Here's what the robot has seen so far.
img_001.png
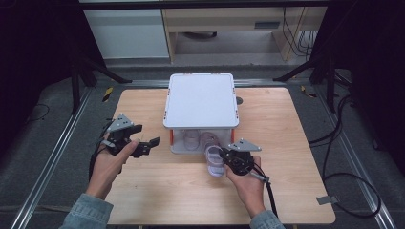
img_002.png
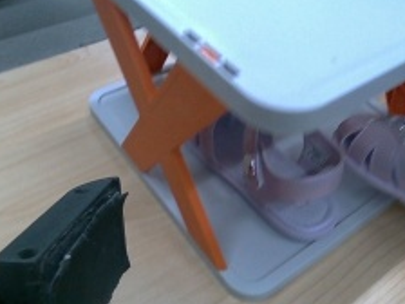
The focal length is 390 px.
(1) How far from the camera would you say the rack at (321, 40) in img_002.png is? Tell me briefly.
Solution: 6.8 in from the camera.
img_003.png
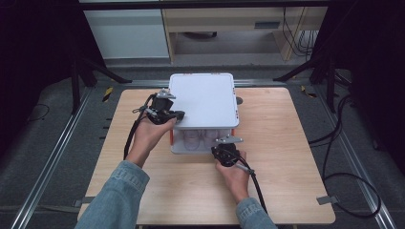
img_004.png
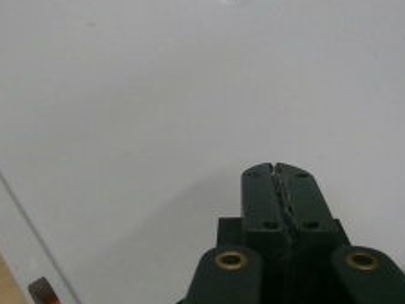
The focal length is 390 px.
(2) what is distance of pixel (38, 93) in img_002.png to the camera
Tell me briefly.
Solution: Close to 16.4 in.
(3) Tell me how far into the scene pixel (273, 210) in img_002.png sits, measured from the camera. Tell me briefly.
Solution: Roughly 11.2 in.
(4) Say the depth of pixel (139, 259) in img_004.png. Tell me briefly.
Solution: Depth: 4.0 in.
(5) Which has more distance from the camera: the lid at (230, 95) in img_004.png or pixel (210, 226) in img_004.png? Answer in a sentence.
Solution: The lid at (230, 95) in img_004.png sits farther back.
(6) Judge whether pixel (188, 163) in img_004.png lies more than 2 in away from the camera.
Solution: yes
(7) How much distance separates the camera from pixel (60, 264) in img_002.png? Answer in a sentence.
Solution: Pixel (60, 264) in img_002.png sits about 2.7 in away.
